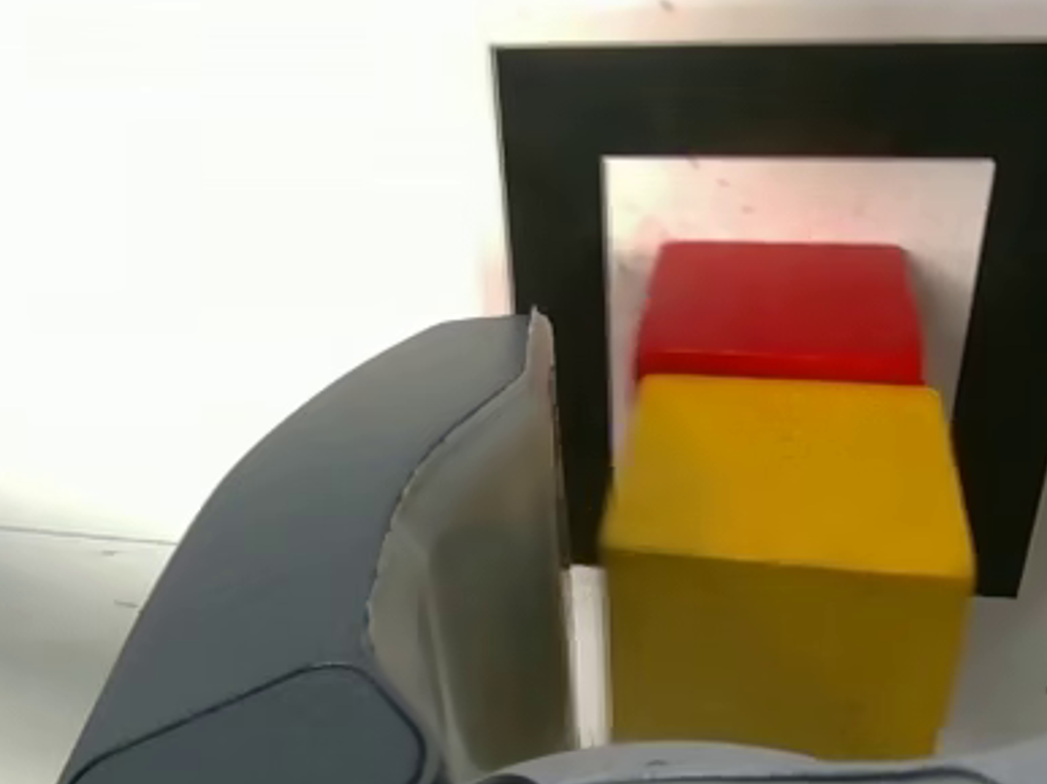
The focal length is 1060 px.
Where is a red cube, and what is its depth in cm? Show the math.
Pixel: (823, 313)
Edge pixels: (647, 311), (915, 314)
Apparent size = √((915 - 647)² + (314 - 311)²) = 268 px
Real size ≈ 3.9 cm
Distance = focal length · real size / apparent size = 1060 · 3.9 / 268 = 15.4 cm
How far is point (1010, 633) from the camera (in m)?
0.213
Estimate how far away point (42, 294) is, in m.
0.214
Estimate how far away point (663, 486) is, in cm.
12.6
